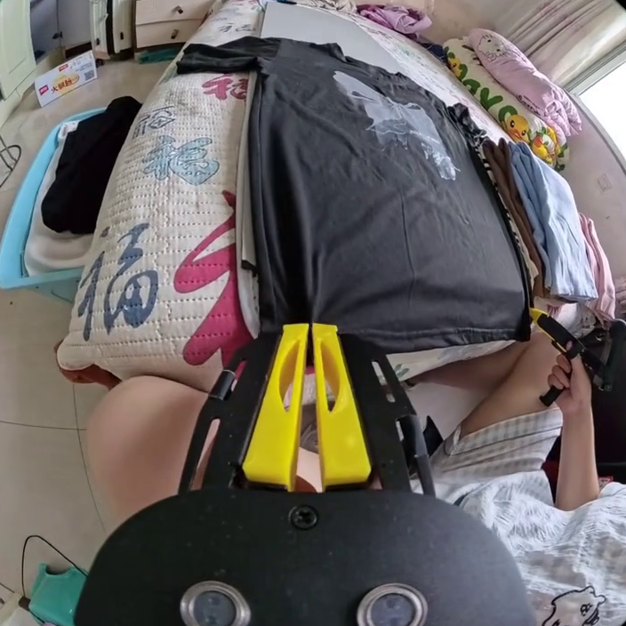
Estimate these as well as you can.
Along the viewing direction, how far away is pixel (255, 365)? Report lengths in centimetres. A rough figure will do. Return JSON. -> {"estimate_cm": 10}
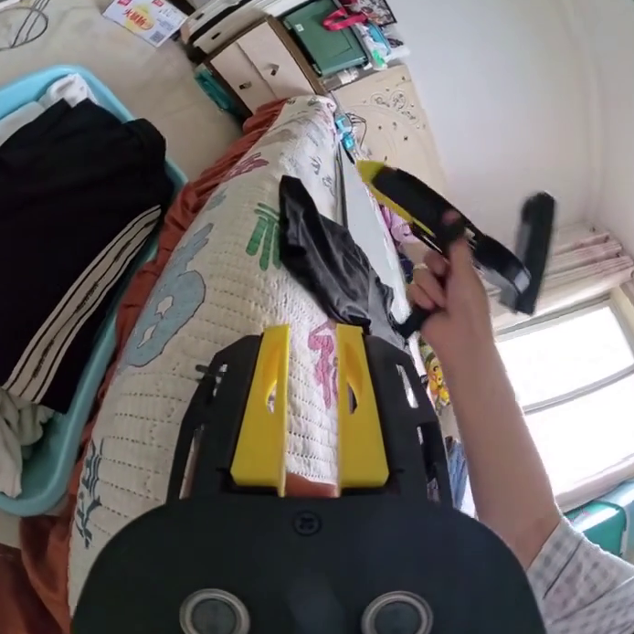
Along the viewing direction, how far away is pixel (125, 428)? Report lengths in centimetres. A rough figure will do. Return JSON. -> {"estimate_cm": 11}
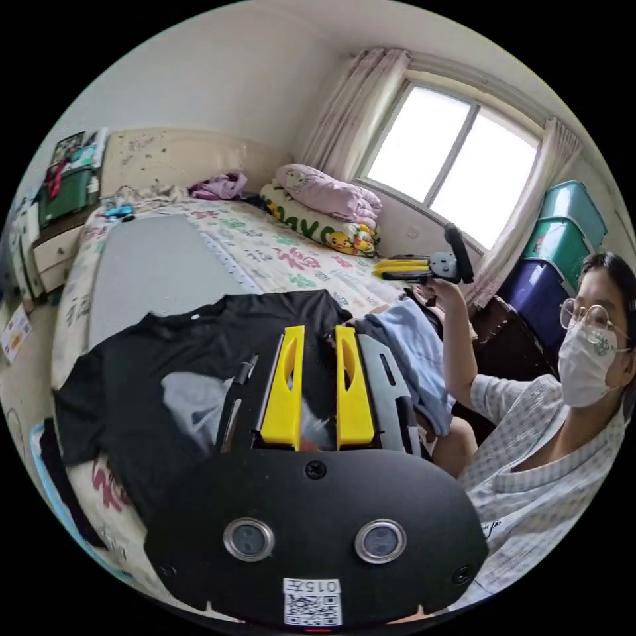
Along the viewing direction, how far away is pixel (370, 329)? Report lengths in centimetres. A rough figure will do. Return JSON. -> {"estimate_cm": 40}
